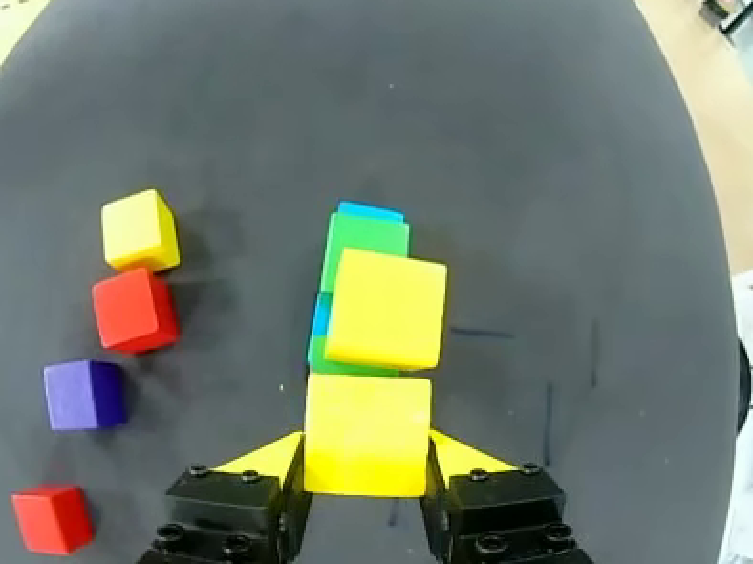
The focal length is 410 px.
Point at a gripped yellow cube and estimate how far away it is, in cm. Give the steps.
Location: (367, 431)
Edges: (304, 436), (430, 436)
Apparent size = 430 - 304 = 126 px
True size: about 3.2 cm
Depth = focal length * true size / apparent size = 410 * 3.2 / 126 = 10.4 cm
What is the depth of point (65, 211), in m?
0.183
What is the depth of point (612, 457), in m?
0.200
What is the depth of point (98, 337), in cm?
17.1
